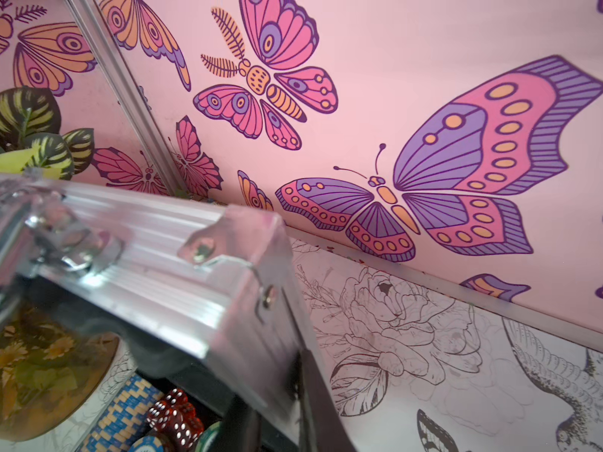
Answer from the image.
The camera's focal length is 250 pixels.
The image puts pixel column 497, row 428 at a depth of 217 millimetres.
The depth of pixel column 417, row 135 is 253 millimetres.
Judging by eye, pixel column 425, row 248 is 324 millimetres from the camera.
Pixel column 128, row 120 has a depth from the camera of 470 millimetres.
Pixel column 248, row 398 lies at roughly 64 millimetres from the camera.
